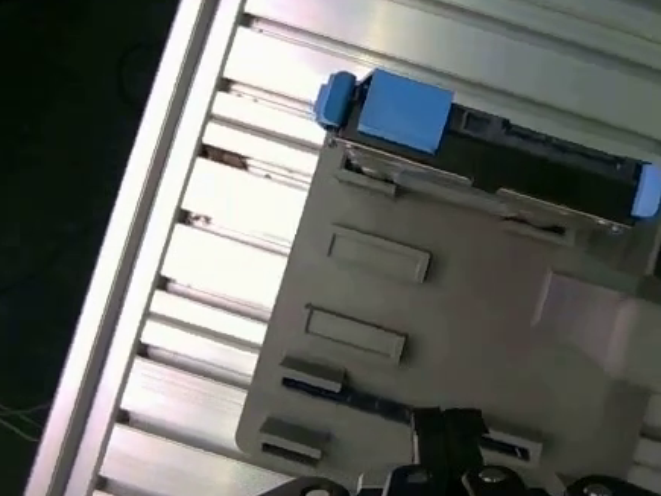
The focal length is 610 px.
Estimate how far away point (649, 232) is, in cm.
30.9
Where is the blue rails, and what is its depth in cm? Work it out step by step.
Pixel: (404, 111)
Endpoints: (477, 187), (501, 118)
Apparent size = sqrt((501 - 477)^2 + (187 - 118)^2) = 73 px
Real size ≈ 2.3 cm
Depth = focal length * real size / apparent size = 610 * 2.3 / 73 = 19.2 cm
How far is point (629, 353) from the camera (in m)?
0.202
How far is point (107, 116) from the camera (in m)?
1.163
